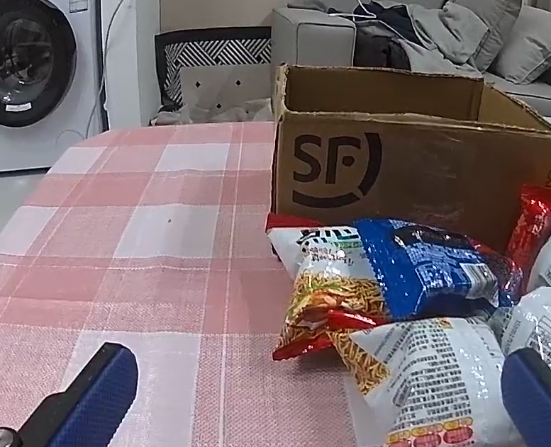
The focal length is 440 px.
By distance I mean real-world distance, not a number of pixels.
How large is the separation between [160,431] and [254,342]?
0.294 ft

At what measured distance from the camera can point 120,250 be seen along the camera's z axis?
368 millimetres

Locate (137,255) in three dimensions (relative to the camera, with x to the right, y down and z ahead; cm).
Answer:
(-11.9, 2.7, 36.2)

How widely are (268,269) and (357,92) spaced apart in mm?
226

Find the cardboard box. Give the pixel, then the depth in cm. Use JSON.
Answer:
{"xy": [402, 159], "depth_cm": 30.1}

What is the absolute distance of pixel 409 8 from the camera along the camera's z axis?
6.036 feet

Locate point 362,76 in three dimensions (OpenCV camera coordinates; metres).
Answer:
(0.092, -0.161, 0.448)

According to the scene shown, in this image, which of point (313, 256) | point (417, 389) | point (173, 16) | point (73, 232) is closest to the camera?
point (417, 389)

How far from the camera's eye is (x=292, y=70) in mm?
447

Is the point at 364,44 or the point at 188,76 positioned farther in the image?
the point at 188,76

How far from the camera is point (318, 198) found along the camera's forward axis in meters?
0.32

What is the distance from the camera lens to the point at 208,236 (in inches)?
15.38

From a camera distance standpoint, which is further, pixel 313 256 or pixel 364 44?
pixel 364 44

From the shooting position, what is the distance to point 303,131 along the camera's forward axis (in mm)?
296

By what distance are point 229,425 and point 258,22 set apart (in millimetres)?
2284

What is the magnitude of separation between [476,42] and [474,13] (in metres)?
0.20

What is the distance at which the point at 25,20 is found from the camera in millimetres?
1502

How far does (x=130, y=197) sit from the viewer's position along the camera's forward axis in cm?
45.3
